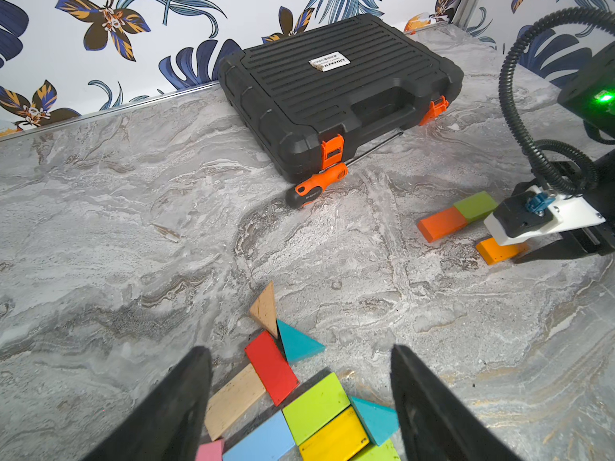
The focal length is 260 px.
the red block near [270, 367] - width (centimeters): 3
the green block near [315, 407] camera depth (centimeters): 25
the yellow block near [333, 438] z distance from camera (centimeters): 24
